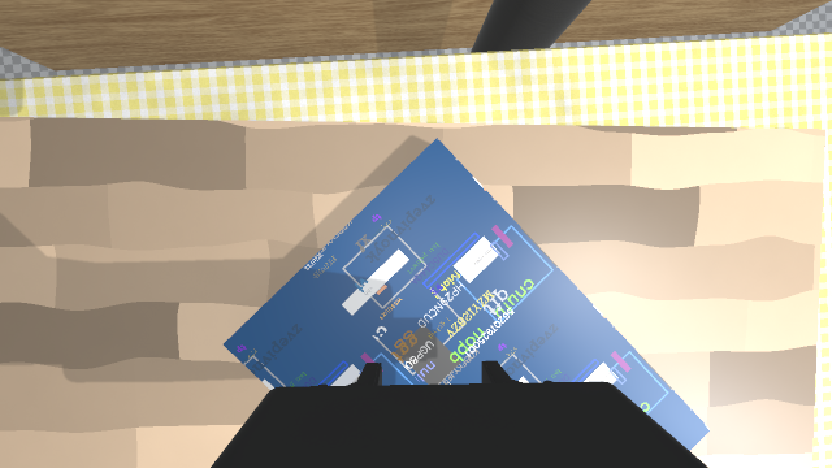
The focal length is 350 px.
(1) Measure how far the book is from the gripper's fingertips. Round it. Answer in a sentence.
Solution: Right now, the book is 0.05 m from the gripper tips.
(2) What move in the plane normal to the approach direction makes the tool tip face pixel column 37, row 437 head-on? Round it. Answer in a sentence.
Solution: For a straight-on approach to pixel column 37, row 437, shift the end effector 0.24 m left and 0.06 m down.
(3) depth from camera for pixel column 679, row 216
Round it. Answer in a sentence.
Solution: The range from the camera to pixel column 679, row 216 is 0.23 m.
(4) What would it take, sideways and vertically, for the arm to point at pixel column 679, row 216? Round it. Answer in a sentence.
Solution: To point right at pixel column 679, row 216, I need to shift 0.17 m right and 0.08 m up.
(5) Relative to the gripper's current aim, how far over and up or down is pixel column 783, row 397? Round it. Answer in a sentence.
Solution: Before approaching pixel column 783, row 397, the arm must first move 0.25 m right and 0.05 m down.
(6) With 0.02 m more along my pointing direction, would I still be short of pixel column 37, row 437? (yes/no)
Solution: Yes
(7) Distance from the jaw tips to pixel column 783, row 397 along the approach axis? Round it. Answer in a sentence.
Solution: Depth-wise, along the approach, pixel column 783, row 397 lies in front of the fingers by 0.06 m.
